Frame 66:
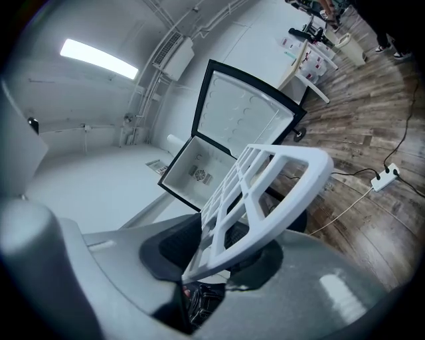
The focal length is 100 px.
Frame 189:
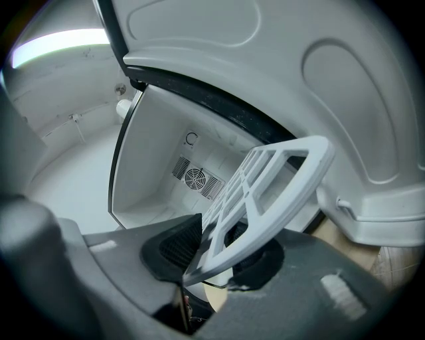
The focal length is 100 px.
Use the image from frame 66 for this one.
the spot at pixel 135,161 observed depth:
159.8 cm
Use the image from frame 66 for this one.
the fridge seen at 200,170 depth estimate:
80.0 cm
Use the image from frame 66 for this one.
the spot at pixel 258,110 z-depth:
36.7 cm
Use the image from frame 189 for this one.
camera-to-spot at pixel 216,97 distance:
7.6 cm
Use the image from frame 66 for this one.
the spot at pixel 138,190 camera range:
115.3 cm
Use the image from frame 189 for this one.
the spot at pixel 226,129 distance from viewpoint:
14.4 cm
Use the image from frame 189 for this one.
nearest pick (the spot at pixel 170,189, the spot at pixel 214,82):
The spot at pixel 214,82
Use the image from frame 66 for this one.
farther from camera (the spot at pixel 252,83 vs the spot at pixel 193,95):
The spot at pixel 193,95
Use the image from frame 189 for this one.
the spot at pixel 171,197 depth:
39.8 cm
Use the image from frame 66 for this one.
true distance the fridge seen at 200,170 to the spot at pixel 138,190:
100.9 cm
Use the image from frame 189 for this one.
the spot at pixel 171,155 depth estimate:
36.0 cm
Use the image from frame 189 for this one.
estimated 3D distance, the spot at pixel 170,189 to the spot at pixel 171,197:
3.6 cm
